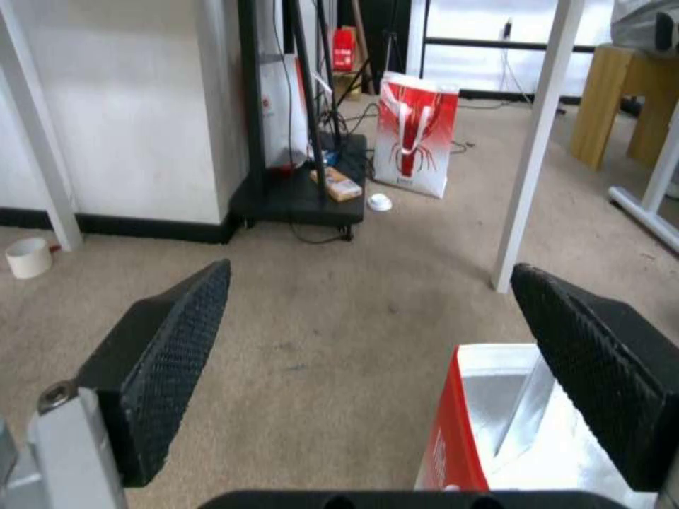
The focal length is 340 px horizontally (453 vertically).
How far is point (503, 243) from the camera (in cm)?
86.4
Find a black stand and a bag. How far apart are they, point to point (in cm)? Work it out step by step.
Black stand: at (269, 195), depth ≈ 108.3 cm
Bag: at (418, 110), depth ≈ 122.5 cm
Difference across the image ≈ 55.9 cm
Depth difference = 122.5 - 108.3 = 14.2 cm
Straight-line distance = √(difference across the image² + depth difference²) = √(55.9² + 14.2²) = 57.7 cm
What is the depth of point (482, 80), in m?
2.64
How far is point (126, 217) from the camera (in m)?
1.01
